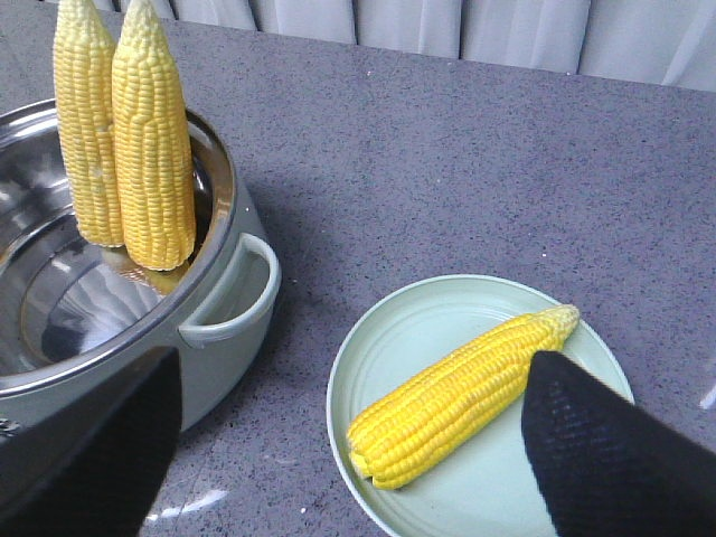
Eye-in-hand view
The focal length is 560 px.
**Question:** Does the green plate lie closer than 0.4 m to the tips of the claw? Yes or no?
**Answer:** yes

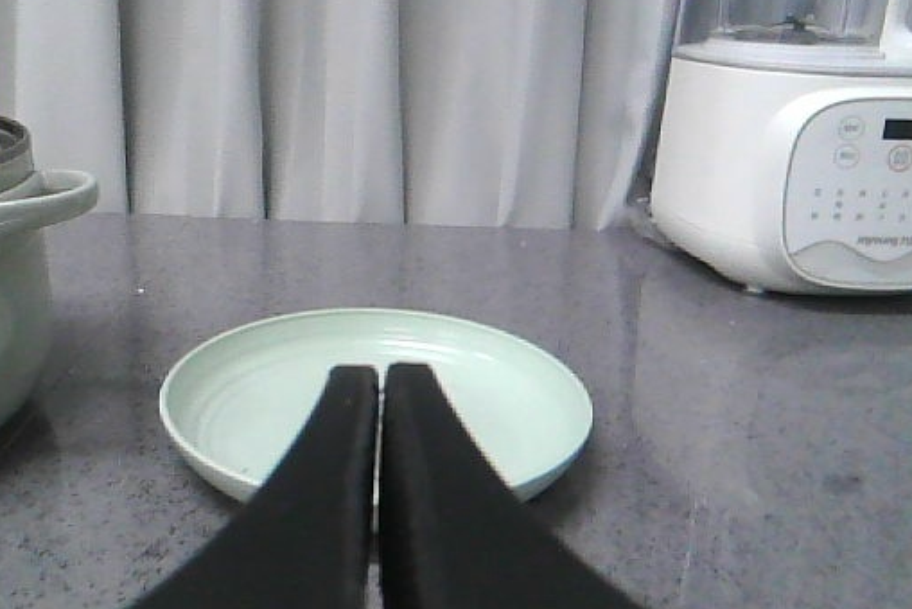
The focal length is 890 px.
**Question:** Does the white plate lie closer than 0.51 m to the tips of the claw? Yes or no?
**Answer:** yes

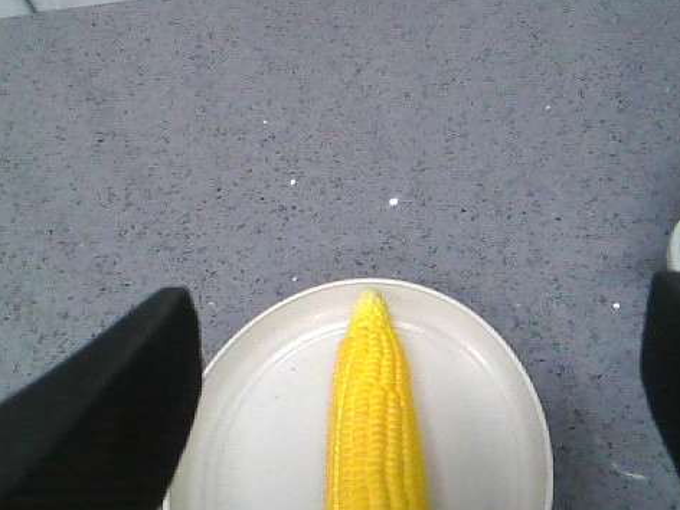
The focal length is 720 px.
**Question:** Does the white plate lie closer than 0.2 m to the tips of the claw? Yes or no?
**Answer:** no

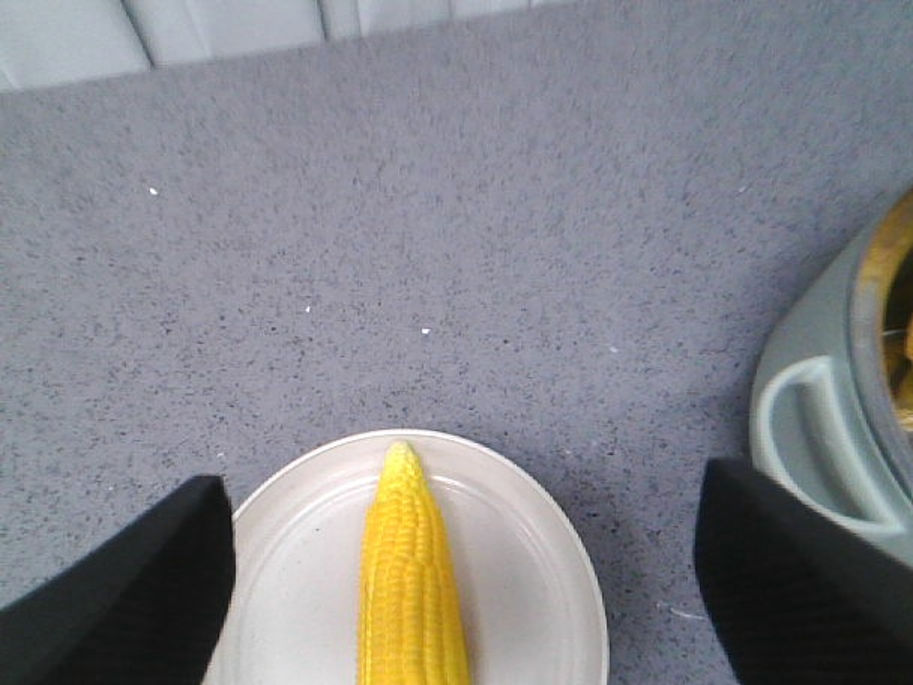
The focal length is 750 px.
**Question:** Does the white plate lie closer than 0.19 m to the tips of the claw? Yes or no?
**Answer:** no

